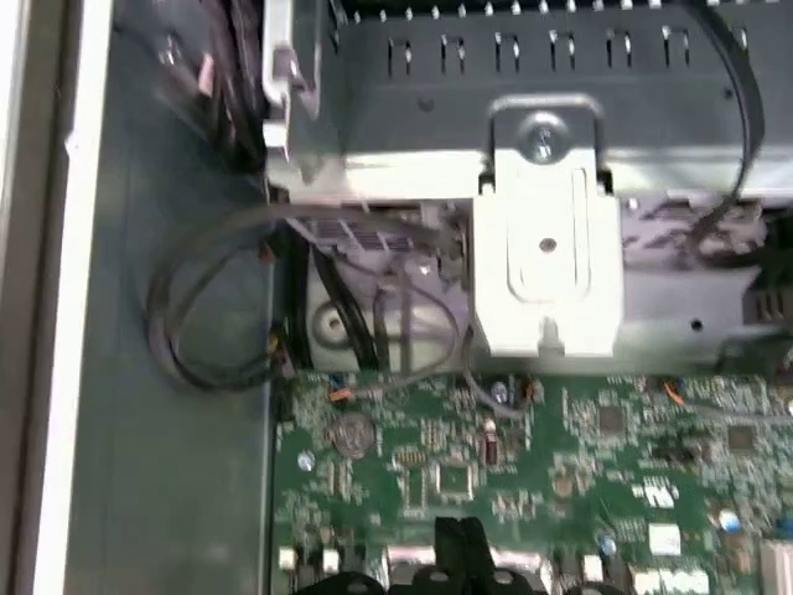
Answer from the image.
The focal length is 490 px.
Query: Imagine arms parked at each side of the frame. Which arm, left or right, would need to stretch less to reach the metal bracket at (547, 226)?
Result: right
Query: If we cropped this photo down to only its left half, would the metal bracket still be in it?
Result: no
